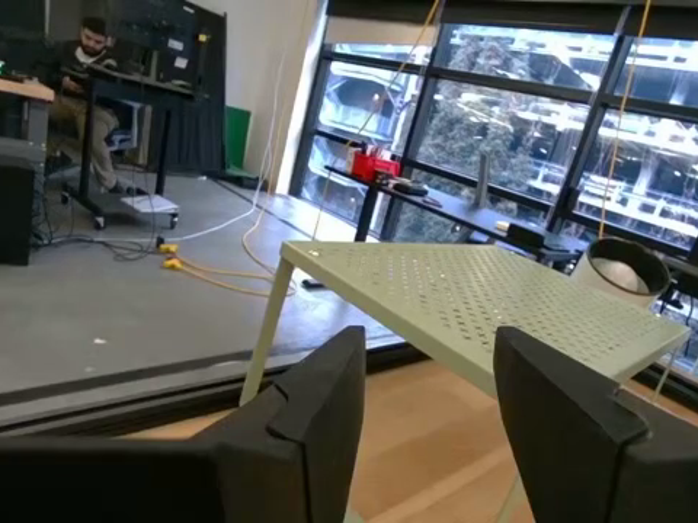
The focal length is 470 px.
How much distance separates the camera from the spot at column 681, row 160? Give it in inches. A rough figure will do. 109
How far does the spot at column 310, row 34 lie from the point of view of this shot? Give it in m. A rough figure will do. 4.72
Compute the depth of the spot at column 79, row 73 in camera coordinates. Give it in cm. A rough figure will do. 307
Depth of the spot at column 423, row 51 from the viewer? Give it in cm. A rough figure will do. 409
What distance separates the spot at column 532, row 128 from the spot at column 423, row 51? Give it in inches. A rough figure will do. 51
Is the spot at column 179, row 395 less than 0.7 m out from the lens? Yes.
